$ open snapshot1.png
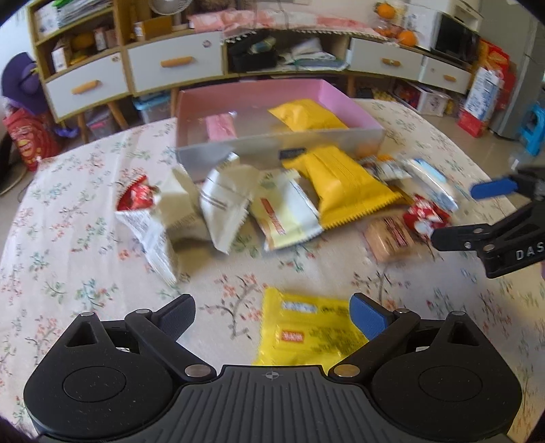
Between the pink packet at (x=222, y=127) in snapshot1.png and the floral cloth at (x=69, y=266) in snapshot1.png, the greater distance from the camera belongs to the pink packet.
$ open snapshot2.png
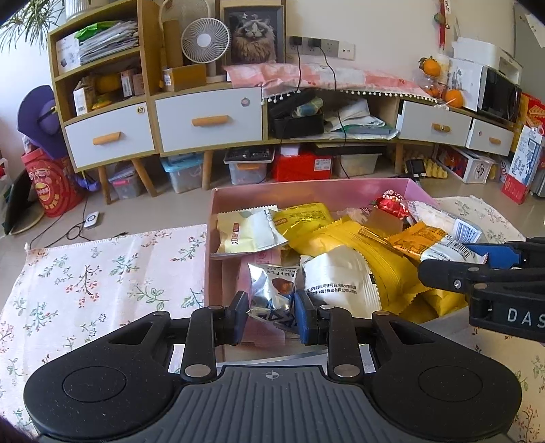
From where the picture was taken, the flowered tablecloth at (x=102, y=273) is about 23 cm away.
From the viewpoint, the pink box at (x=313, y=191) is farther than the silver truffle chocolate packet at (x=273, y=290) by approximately 13 cm.
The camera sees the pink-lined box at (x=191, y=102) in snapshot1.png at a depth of 35 cm.
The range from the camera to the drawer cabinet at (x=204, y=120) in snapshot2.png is 75 cm.
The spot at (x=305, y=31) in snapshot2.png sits 81 cm from the camera.
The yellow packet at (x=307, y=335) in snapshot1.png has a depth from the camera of 15 cm.
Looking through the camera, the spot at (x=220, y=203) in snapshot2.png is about 26 cm away.
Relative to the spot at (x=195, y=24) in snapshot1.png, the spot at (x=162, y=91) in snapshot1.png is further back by 19 cm.
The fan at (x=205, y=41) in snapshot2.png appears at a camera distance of 67 cm.
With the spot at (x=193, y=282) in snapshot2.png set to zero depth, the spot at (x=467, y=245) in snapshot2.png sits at -7 cm.
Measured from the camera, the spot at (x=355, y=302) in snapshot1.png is 12 cm away.
